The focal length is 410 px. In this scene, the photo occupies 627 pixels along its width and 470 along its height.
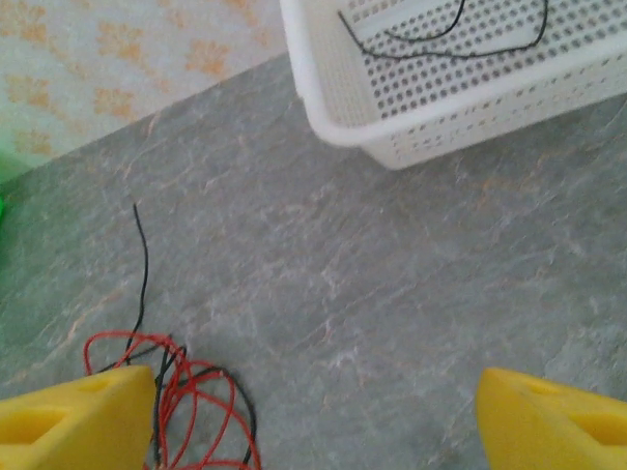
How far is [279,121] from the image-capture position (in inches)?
17.60

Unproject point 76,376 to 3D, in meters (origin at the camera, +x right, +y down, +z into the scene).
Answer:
(-0.242, 0.145, 0.411)

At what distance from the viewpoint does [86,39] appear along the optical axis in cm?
44.7

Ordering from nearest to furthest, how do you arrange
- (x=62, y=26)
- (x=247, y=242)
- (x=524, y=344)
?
(x=524, y=344), (x=247, y=242), (x=62, y=26)

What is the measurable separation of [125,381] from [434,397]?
0.823 ft

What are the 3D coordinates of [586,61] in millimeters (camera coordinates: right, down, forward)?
(157, -100, 230)

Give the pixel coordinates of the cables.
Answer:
[181,414]

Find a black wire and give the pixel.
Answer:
(454,25)

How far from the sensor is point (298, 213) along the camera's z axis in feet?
1.274

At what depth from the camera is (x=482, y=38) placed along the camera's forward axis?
1.250ft

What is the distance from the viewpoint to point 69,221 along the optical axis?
517 millimetres

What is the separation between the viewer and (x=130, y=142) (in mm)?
535

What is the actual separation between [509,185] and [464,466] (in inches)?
8.20

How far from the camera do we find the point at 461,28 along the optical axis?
1.292ft

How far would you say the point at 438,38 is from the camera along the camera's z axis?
0.399 metres

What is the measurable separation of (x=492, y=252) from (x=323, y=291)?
0.454 feet

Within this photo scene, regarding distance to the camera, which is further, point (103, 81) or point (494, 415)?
point (103, 81)

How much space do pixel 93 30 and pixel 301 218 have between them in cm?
31.4

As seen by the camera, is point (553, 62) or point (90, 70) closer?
point (553, 62)
